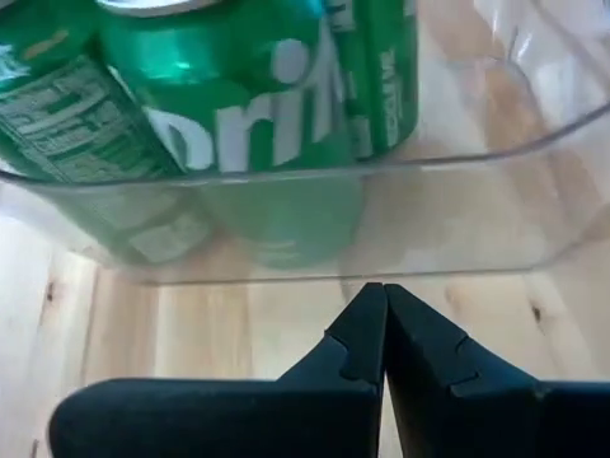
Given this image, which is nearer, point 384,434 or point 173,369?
point 384,434

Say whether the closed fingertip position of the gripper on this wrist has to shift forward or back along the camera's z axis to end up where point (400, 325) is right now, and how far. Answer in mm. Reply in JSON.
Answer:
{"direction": "back", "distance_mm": 29}

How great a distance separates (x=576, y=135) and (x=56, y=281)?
0.932 feet

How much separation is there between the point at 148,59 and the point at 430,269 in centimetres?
13.7

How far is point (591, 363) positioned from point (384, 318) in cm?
12.3

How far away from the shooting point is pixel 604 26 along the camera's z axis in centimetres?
24.6

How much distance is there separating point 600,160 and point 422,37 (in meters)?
0.145

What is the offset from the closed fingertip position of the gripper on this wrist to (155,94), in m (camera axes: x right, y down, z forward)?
(-0.062, -0.058, 0.012)

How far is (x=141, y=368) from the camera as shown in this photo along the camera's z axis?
18.9 centimetres

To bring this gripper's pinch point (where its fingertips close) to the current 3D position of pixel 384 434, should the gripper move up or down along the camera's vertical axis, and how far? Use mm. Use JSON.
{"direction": "down", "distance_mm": 58}

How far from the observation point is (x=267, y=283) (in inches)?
7.85

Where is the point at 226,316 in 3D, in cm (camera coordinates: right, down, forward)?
(-3.6, 4.0, 19.4)

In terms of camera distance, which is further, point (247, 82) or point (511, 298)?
point (511, 298)

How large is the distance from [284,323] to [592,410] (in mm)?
160

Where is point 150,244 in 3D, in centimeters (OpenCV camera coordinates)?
(-6.6, 0.7, 18.5)

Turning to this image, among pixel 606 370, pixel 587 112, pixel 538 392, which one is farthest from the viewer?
pixel 587 112

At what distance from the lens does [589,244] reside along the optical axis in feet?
0.572

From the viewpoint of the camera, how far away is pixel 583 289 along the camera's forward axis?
165 millimetres

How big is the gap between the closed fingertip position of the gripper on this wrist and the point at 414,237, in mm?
90

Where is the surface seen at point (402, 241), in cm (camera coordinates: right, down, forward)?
(4.6, 0.6, 19.1)

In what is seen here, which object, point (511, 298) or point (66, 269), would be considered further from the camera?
point (66, 269)

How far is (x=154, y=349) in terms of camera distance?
7.60 inches

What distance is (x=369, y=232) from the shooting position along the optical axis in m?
0.194

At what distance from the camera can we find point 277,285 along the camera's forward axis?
0.648 ft

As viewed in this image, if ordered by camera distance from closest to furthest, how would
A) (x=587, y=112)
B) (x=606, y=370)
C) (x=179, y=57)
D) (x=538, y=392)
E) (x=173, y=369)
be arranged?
1. (x=538, y=392)
2. (x=179, y=57)
3. (x=606, y=370)
4. (x=173, y=369)
5. (x=587, y=112)

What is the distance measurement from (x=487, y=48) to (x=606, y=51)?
7.1 centimetres

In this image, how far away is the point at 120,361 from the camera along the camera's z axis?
19.3 cm
